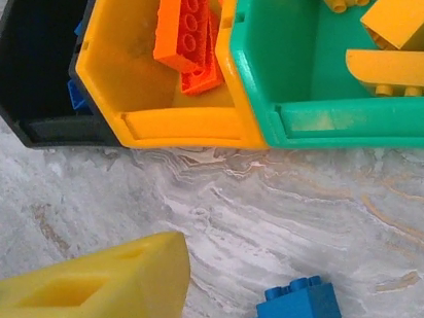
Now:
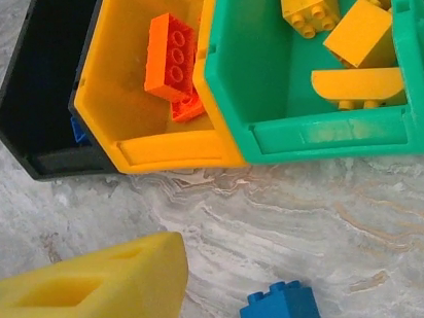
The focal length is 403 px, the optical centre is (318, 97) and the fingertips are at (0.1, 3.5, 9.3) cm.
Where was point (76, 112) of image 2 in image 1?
[77, 78]
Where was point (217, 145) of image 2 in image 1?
[236, 124]
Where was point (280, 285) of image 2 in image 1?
[302, 283]
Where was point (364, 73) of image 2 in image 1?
[409, 56]
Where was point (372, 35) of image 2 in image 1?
[418, 14]
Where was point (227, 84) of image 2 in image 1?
[254, 59]
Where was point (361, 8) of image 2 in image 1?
out of view
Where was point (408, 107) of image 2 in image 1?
out of view
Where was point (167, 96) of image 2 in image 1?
[177, 66]
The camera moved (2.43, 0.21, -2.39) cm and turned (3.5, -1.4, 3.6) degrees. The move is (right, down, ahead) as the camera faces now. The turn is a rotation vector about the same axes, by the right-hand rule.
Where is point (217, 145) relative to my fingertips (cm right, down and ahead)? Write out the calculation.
Same point in image 1: (236, 124)
Lens distortion: small
Corrected for the turn = (236, 124) rotated by (-3.5, 1.4, -3.6) degrees = (248, 153)
Disparity in x = 248 - 217 = 31 px
Pixels from centre = 248 - 318 = -70 px
Depth = (focal length * move right - pixels from centre * move ahead) / disparity = (403 * 2.43 - (-70) * (-2.39)) / 31 = (979.29 - 167.3) / 31 = 811.99 / 31 = 26.2 cm
Right of the camera = (x - centre x) * depth / focal length = (217 - 318) * 26.2 / 403 = -6.6 cm
Down from the camera = (y - centre y) * depth / focal length = (145 - 97) * 26.2 / 403 = 3.1 cm
From the fingertips = (right, down, depth) - fingertips = (-6.6, 3.1, 26.2) - (0.1, 3.5, 9.3) = (-6.7, -0.4, 16.9) cm
Is that point where the fingertips would close? no
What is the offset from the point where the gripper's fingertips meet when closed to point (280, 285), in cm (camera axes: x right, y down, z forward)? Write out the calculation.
Same point in image 1: (302, 283)
Lens distortion: small
Corrected for the turn = (302, 283) rotated by (-3.5, 1.4, -3.6) degrees = (324, 314)
Disparity in x = 324 - 280 = 44 px
Pixels from centre = 324 - 318 = 6 px
Depth = (focal length * move right - pixels from centre * move ahead) / disparity = (403 * 2.43 - 6 * (-2.39)) / 44 = (979.29 - (-14.34)) / 44 = 993.63 / 44 = 22.6 cm
Right of the camera ≈ -2.1 cm
Down from the camera ≈ 10.7 cm
From the fingertips = (right, down, depth) - fingertips = (-2.1, 10.7, 22.6) - (0.1, 3.5, 9.3) = (-2.2, 7.2, 13.3) cm
Is that point where the fingertips would close? no
